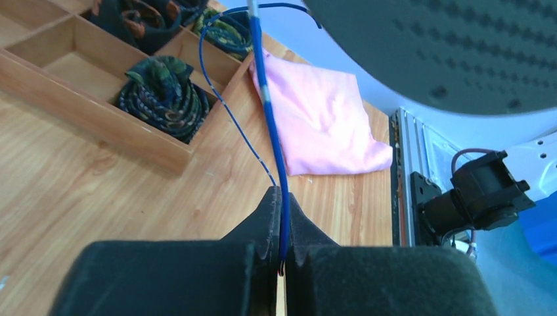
**Does the spot at (x=440, y=85) lie farther from the camera than the spot at (x=144, y=238)?**
No

**Estimate the camera's range to the dark perforated spool near (x=447, y=45). [m]**
0.057

**Please report the distance between the lens and the spot at (x=335, y=176). [m]**
0.423

